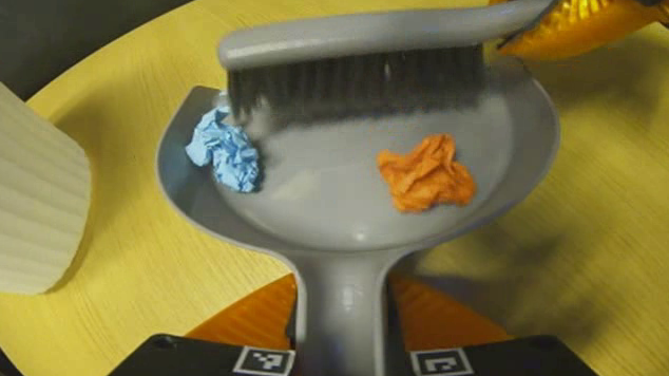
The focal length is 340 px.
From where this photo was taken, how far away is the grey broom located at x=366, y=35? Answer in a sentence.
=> It's 12.3 cm away.
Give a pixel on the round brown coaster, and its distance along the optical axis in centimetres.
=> I can't see the round brown coaster here.
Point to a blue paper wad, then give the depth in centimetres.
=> x=225, y=149, 18.4 cm
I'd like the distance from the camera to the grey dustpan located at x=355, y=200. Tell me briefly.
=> Depth: 17.5 cm.
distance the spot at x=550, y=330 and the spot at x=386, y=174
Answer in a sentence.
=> It comes to 12.9 cm.
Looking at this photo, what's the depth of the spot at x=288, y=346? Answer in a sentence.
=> I'd estimate 8.9 cm.
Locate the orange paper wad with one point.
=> x=426, y=172
